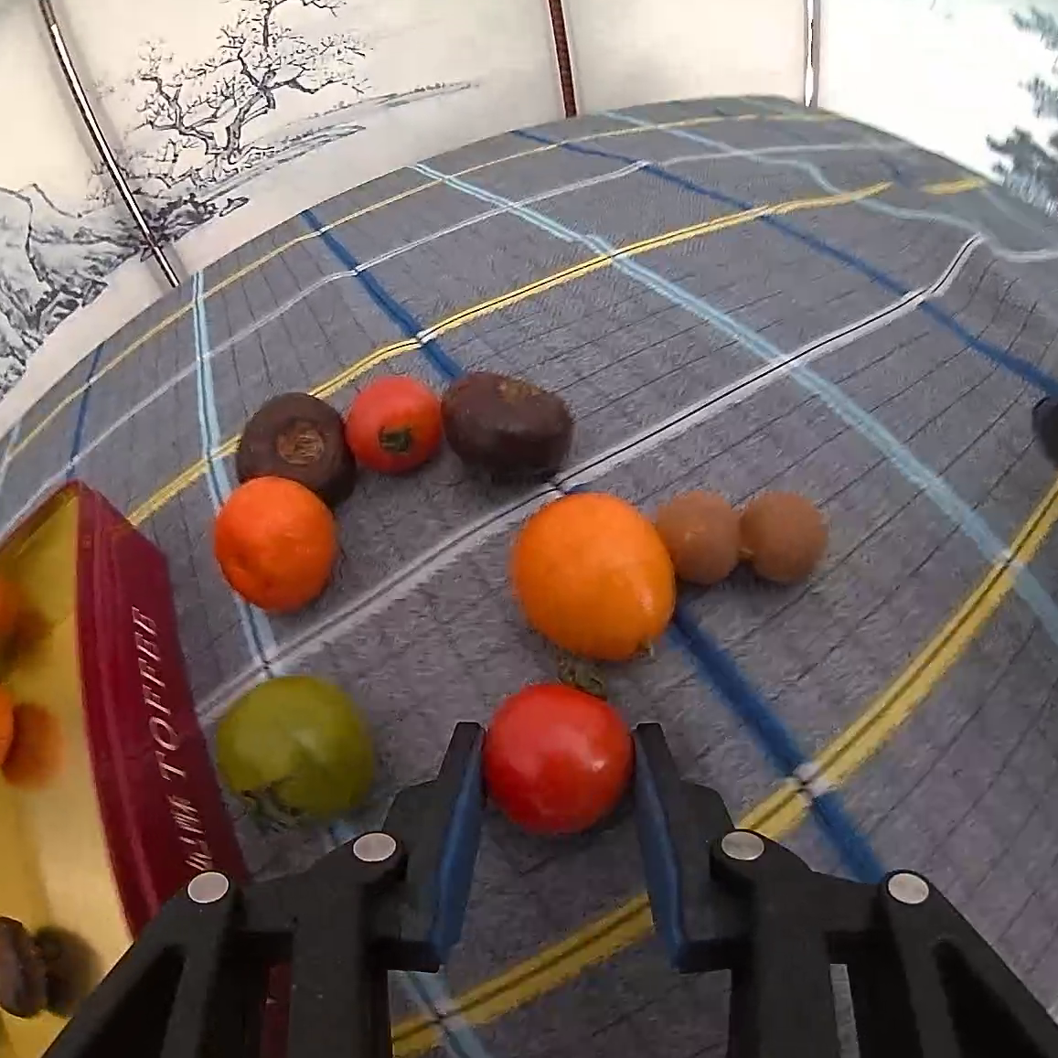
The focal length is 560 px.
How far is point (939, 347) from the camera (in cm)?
18.5
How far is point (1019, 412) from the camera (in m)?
0.164
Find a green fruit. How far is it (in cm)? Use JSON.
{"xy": [293, 746], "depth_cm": 10.6}
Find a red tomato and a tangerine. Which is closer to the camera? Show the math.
Red tomato: at (553, 771), depth ≈ 10.0 cm
Tangerine: at (273, 543), depth ≈ 13.5 cm
Compare the depths: 10.0 < 13.5
Closer: red tomato
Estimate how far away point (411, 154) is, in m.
0.454
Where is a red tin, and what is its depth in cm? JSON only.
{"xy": [142, 669], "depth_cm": 12.6}
